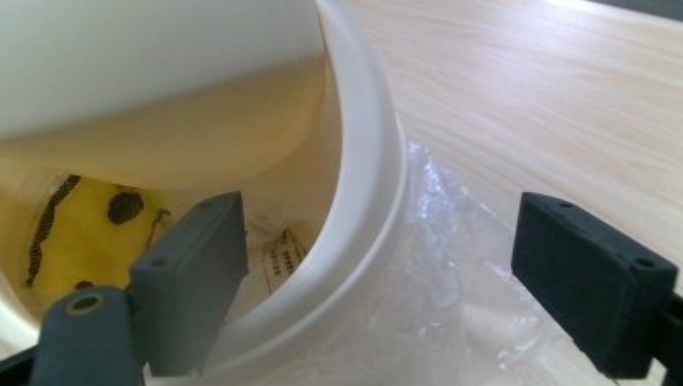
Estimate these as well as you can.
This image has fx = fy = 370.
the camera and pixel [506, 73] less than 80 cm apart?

Yes.

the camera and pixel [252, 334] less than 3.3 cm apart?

No.

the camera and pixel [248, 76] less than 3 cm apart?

No.

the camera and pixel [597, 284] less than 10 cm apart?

Yes.

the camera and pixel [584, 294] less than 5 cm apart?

No.

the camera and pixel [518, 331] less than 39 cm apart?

Yes.

